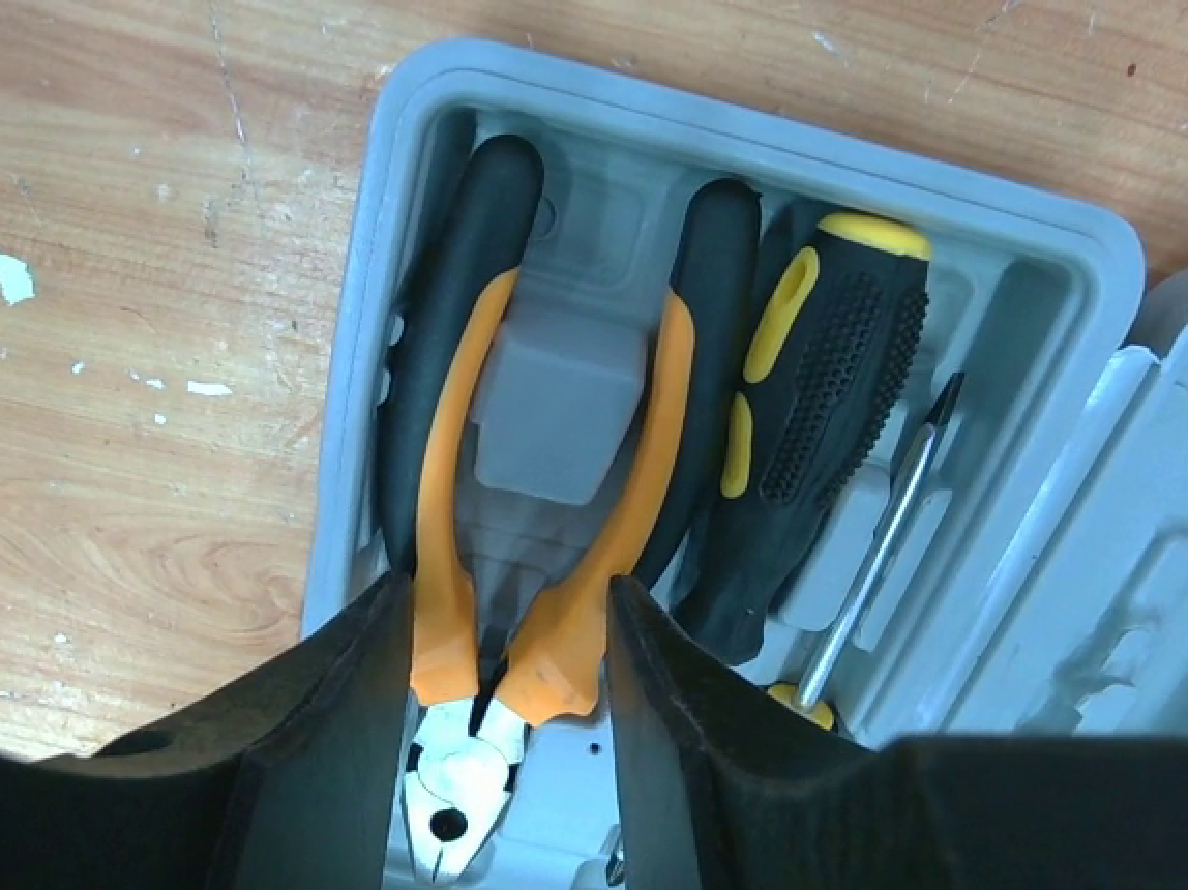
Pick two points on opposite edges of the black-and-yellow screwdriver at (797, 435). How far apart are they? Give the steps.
Actual size ≈ 2.3 cm
Opposite edges: (731, 408), (859, 462)
Size in the image = √((859 − 731)² + (462 − 408)²) = 139 px
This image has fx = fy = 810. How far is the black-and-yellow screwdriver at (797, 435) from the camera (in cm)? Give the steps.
Depth = focal length × actual size ÷ size in the image = 810 × 2.3 ÷ 139 = 13.4 cm
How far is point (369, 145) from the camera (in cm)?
11.9
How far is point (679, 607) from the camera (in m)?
0.159
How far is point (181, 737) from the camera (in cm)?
7.6
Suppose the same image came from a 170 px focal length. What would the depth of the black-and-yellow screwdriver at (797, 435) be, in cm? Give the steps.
Depth = focal length × actual size ÷ size in the image = 170 × 2.3 ÷ 139 = 2.8 cm
